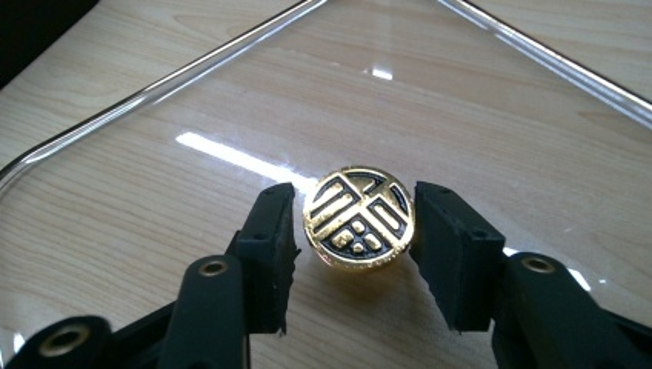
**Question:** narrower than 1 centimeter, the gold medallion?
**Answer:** no

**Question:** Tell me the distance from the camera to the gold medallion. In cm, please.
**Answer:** 9 centimeters

